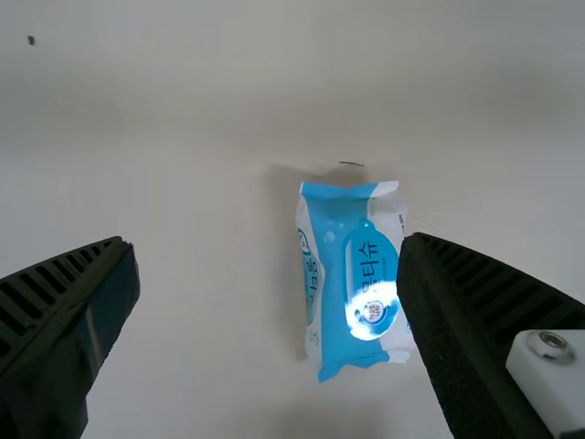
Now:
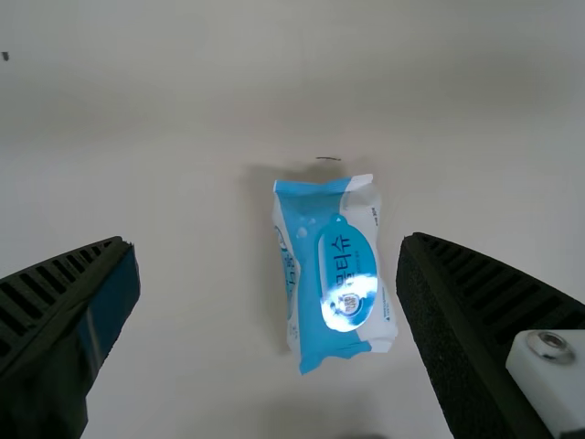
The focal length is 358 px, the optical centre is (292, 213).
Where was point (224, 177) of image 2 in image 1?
[247, 178]
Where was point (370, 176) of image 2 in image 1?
[396, 183]
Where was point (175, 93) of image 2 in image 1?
[202, 90]
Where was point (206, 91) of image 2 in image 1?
[232, 90]
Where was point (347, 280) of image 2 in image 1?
[373, 287]
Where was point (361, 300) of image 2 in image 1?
[385, 308]
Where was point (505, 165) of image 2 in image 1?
[523, 178]
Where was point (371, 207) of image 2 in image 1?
[398, 214]
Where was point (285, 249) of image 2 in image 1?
[308, 252]
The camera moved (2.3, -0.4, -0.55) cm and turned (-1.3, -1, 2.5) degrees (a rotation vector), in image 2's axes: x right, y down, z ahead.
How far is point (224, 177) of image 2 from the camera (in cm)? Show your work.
Same point in image 1: (247, 178)
Lens distortion: small
With the camera's turn undone = (247, 178) rotated by (1.3, 1, -2.5) degrees = (252, 172)
Shift in x = 252 − 224 = 28 px
Pixels from centre = 252 − 292 = -40 px
Depth = (focal length × move right − pixels from centre × move ahead) ÷ shift = (358 × 2.3 − (-40) × (-0.55)) ÷ 28 = (823.4 − 22) ÷ 28 = 801.4 ÷ 28 = 28.6 cm
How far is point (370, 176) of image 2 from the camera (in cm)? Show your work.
Same point in image 1: (396, 183)
Lens distortion: small
With the camera's turn undone = (396, 183) rotated by (1.3, 1, -2.5) degrees = (401, 170)
Shift in x = 401 − 370 = 31 px
Pixels from centre = 401 − 292 = 109 px
Depth = (focal length × move right − pixels from centre × move ahead) ÷ shift = (358 × 2.3 − 109 × (-0.55)) ÷ 31 = (823.4 − (-59.95)) ÷ 31 = 883.35 ÷ 31 = 28.5 cm
